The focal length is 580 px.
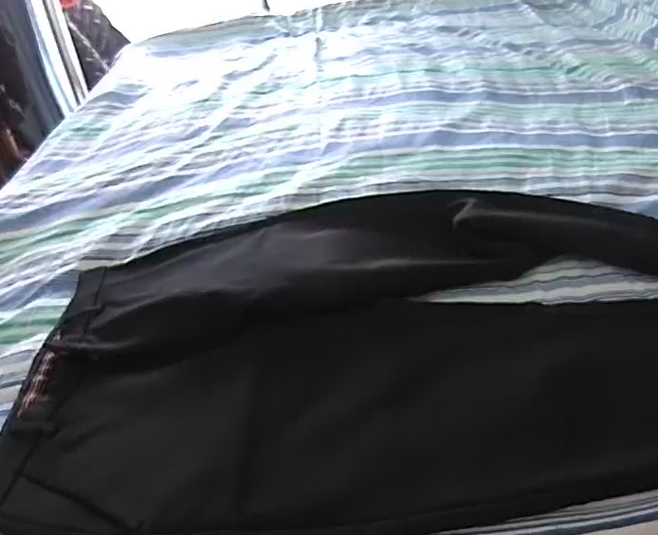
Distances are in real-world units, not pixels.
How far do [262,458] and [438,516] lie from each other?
0.402 ft

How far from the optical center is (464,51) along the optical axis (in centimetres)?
120.0

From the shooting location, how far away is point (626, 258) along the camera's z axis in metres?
0.495

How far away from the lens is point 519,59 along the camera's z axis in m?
1.131

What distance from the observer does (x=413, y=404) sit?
393mm

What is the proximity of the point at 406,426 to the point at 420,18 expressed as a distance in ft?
4.543

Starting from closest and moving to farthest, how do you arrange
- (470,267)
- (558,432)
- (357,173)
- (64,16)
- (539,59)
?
(558,432), (470,267), (357,173), (539,59), (64,16)

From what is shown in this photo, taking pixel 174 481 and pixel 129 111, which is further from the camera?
pixel 129 111

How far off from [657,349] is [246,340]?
13.06 inches

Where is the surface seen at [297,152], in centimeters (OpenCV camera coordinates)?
(-4.6, -16.5, 82.3)

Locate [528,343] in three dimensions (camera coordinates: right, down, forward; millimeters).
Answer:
(153, 56, 430)

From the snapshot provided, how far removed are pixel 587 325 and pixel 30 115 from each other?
2.896 metres

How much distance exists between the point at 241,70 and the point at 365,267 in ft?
3.070

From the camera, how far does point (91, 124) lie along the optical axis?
3.797 ft

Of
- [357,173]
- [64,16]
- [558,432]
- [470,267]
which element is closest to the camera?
[558,432]

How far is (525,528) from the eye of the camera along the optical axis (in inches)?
12.11

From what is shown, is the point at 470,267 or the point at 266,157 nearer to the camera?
the point at 470,267

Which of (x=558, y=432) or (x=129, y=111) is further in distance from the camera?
(x=129, y=111)

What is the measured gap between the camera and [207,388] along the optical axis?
435 millimetres

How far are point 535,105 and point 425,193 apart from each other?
40.5 centimetres

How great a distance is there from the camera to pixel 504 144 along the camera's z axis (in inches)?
30.65

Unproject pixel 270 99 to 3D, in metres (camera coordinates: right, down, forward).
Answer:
(-0.113, -0.322, 1.082)

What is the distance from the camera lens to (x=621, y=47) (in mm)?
1149
